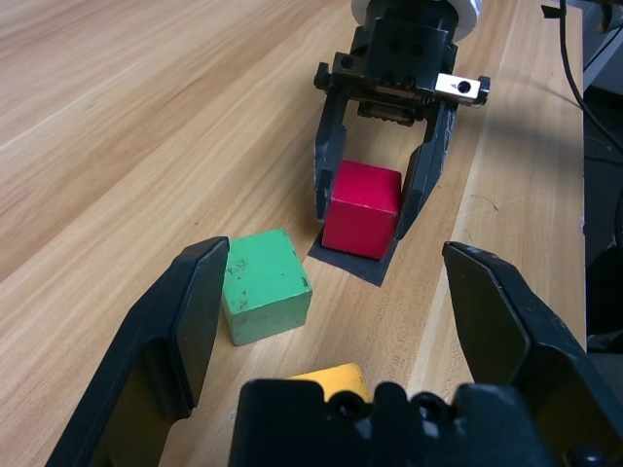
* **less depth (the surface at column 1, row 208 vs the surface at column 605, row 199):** The surface at column 1, row 208
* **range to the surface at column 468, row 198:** 28.5 centimetres
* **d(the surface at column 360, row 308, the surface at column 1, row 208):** 22.8 centimetres
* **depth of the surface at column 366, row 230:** 22.4 centimetres
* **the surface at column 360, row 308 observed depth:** 22.0 centimetres
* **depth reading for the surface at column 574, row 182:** 30.9 centimetres
